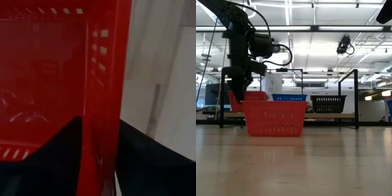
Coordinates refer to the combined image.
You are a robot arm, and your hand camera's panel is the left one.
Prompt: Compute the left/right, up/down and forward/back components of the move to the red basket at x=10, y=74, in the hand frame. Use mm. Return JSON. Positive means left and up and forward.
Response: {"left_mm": 73, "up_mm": 14, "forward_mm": 66}

